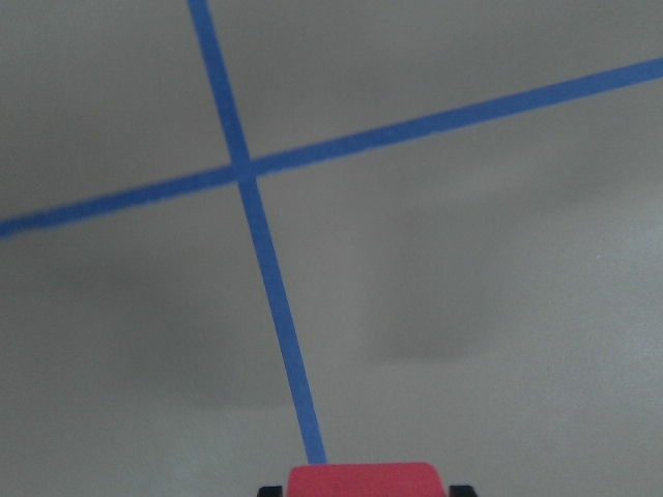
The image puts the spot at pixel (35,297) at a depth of 0.26m.
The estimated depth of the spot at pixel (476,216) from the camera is 0.25m.
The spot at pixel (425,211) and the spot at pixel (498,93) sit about 0.07m from each other.
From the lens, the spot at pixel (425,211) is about 0.25m away.
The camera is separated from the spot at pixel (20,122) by 0.26m.
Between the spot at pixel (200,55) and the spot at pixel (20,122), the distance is 0.10m.
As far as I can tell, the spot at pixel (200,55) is 0.25m from the camera.
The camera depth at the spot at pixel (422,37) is 0.25m.
